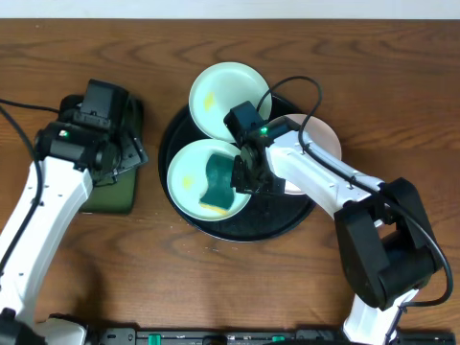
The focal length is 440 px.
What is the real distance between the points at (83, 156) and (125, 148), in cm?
19.5
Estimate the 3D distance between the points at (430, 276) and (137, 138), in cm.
45.2
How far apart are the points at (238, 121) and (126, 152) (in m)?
0.194
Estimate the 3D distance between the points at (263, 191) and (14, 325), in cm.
52.6
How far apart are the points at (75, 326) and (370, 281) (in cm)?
44.0
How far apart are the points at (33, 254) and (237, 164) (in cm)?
47.9
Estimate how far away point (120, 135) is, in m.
0.694
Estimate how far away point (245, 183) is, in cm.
82.1
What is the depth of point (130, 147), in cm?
69.3
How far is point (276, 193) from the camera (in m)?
0.813
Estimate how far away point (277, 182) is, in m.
0.819
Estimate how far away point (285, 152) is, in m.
0.604
